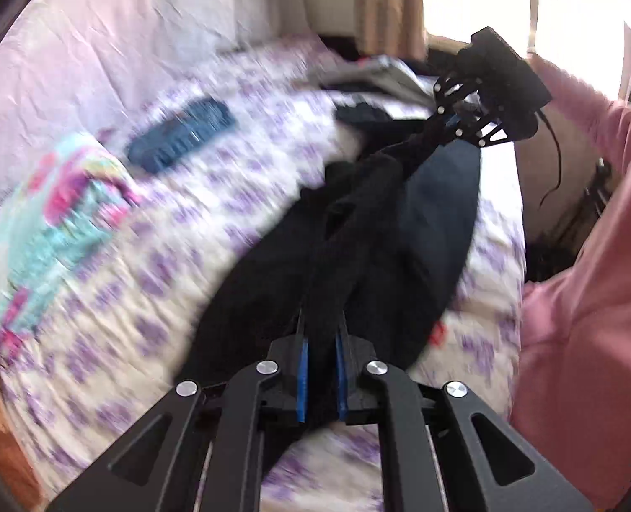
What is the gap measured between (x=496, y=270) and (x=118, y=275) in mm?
496

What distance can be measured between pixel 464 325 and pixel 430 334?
0.043 meters

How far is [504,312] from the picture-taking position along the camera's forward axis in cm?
22.8

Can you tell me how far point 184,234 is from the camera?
0.310 meters

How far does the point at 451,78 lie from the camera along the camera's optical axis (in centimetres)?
21.5

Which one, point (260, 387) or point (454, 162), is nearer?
point (260, 387)

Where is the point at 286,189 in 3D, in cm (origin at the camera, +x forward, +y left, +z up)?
(38.0, 4.4, 10.0)

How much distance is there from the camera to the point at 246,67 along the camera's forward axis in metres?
0.680

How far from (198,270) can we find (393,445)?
0.918 ft

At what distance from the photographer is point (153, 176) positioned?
427 mm

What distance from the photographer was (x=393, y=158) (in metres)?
0.275

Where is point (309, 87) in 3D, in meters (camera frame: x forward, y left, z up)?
(0.706, 0.022, 0.545)

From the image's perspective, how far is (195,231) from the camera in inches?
12.26

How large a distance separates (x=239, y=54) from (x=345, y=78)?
0.407 metres

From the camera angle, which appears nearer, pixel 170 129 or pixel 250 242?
pixel 250 242

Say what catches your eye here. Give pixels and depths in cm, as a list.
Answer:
- purple-flowered cover (154, 272): 28.0 cm

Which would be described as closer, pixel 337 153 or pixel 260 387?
pixel 260 387

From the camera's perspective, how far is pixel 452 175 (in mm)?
373
